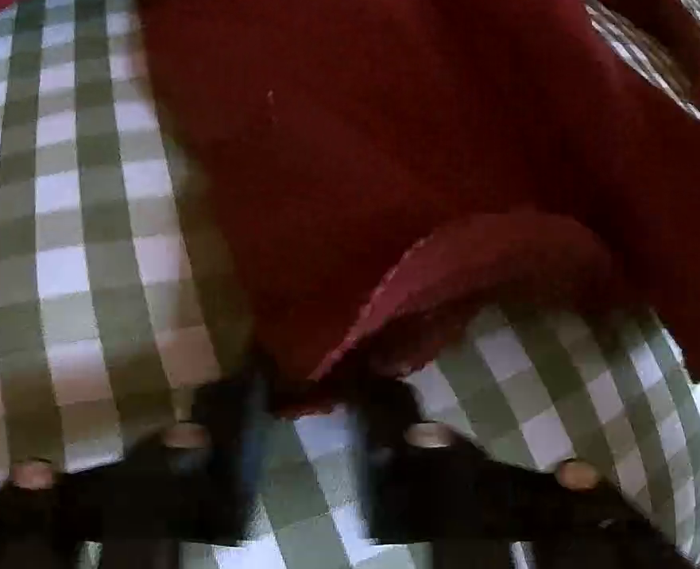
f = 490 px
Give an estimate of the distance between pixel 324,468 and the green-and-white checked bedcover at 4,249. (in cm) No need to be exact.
approx. 12 cm
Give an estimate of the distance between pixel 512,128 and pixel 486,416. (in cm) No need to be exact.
approx. 11 cm
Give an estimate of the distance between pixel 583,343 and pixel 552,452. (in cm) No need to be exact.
approx. 5 cm
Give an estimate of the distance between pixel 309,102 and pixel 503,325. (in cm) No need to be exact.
approx. 10 cm
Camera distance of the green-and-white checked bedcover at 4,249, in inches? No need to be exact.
approx. 5 in
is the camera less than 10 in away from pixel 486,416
yes
